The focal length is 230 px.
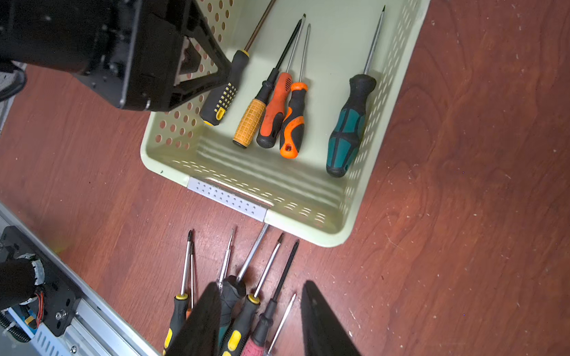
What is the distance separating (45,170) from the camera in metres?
0.36

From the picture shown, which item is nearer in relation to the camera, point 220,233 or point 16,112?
point 220,233

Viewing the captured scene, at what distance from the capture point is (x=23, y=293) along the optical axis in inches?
12.29

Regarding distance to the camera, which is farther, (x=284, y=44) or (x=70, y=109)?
(x=70, y=109)

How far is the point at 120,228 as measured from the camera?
0.32 meters

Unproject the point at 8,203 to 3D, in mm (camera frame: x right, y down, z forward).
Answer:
(-516, 45, 380)

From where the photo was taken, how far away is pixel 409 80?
0.841 ft

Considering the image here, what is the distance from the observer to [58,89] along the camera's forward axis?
0.37 meters

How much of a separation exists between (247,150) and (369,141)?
0.485 feet

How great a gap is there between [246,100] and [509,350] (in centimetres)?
34.5

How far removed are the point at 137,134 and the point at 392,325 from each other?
39.4 cm

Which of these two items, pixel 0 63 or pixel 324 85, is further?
pixel 324 85

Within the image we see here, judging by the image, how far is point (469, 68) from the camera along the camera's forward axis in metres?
0.25

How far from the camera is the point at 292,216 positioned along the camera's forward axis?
0.20 metres

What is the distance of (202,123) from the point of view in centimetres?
29.4

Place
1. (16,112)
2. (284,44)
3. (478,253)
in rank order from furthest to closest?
(16,112) > (284,44) > (478,253)

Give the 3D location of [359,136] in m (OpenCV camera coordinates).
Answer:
(0.073, -0.039, 0.237)

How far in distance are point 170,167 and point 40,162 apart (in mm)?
360

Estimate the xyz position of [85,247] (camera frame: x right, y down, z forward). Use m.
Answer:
(-0.311, 0.102, 0.336)

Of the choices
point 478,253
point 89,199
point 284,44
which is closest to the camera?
point 478,253

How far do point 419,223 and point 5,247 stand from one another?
2.028 feet

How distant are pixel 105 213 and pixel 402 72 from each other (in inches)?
16.31

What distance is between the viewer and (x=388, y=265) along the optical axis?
0.26 m
